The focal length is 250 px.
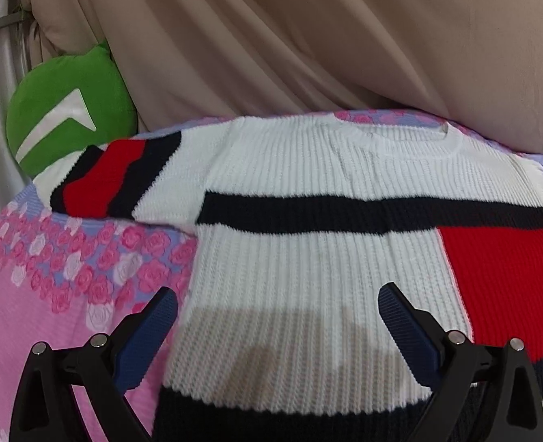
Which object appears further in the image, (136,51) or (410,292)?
(136,51)

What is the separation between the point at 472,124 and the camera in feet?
1.01

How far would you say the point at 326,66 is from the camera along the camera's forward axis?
0.32 m

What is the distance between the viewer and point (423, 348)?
0.07 m

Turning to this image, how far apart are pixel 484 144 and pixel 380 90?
20.2 cm

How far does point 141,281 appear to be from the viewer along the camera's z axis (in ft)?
0.59

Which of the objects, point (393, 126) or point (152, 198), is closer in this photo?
point (152, 198)

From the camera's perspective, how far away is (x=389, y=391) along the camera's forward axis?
11.5 centimetres

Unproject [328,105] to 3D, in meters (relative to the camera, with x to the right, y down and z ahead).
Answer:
(0.095, -0.194, 0.382)

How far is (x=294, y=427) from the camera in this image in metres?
0.11

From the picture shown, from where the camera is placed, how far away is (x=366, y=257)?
183mm

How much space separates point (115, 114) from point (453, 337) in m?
0.53

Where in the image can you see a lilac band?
(25, 315)

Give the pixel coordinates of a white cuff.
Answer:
(54, 175)

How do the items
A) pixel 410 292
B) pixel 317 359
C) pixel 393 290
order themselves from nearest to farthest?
pixel 393 290 < pixel 317 359 < pixel 410 292

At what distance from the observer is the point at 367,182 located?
238 millimetres

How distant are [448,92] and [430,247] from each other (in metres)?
0.28

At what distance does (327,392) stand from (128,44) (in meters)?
0.52

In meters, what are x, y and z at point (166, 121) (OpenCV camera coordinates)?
(-0.199, -0.187, 0.417)
